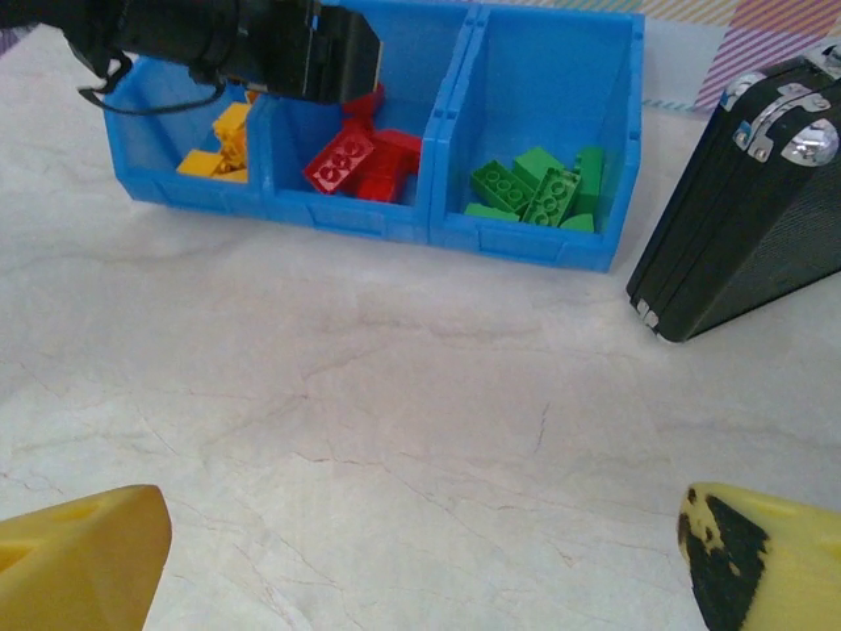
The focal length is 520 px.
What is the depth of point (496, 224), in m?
0.423
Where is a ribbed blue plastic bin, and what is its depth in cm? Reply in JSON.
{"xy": [549, 79], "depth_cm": 52.7}
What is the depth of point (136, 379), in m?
0.432
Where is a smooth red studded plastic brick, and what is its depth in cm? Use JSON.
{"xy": [351, 147], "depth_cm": 49.5}
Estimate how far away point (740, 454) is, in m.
0.371
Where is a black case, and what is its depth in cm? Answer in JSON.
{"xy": [745, 235], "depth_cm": 29.2}
